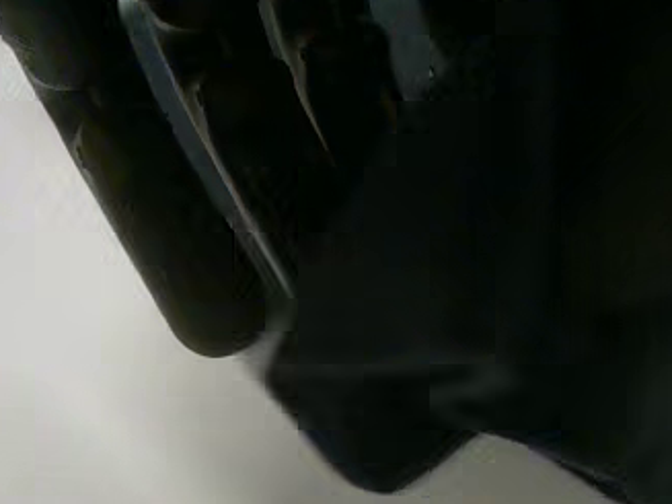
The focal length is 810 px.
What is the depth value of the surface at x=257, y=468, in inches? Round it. 14 in
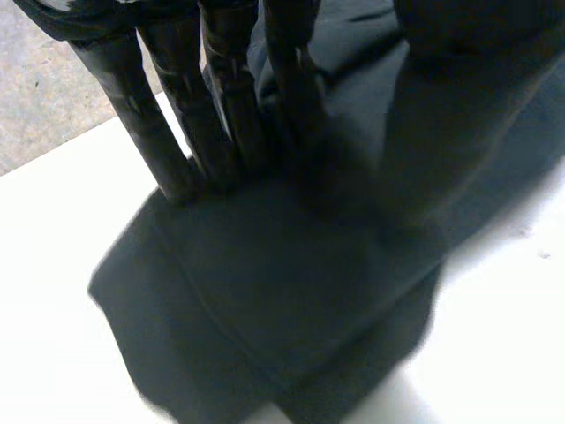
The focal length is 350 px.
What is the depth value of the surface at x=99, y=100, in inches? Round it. 24 in
